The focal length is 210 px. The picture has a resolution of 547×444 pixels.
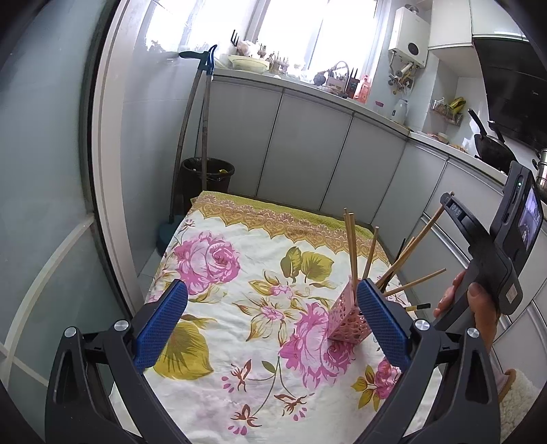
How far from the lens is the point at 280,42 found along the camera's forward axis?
125.3 centimetres

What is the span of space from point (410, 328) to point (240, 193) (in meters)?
1.22

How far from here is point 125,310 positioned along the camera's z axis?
37.1 cm

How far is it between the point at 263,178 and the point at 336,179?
43.4cm

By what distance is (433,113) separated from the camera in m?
1.11

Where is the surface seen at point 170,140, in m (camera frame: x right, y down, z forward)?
(-0.408, -0.326, 0.718)

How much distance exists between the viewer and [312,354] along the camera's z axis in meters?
0.30

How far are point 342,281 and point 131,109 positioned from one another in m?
0.69

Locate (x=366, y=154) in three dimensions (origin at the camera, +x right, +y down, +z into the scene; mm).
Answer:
(544, -402, 1110)

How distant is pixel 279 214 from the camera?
2.084ft

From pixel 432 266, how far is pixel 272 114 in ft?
3.57

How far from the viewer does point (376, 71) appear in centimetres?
124.5

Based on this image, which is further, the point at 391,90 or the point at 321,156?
the point at 391,90

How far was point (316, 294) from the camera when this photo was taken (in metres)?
0.42

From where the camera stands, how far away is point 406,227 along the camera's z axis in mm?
997

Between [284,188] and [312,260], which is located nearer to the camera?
[312,260]

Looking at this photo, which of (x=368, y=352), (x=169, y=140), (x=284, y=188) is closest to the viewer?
(x=368, y=352)

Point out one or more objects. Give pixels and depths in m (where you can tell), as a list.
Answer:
- floral tablecloth [239, 273]: 0.413 m
- black bin [209, 178]
- pink perforated utensil holder [347, 319]: 0.296 m
